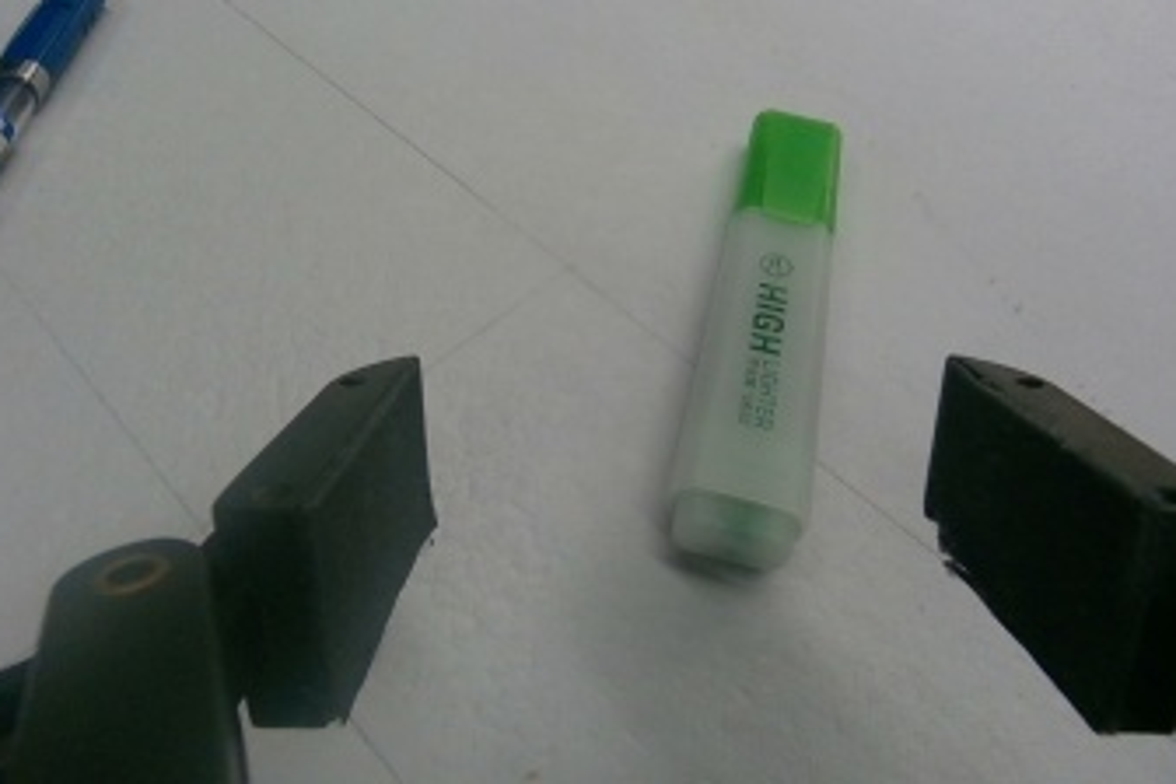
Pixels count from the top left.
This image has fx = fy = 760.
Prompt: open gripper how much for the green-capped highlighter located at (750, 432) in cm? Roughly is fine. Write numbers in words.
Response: two centimetres

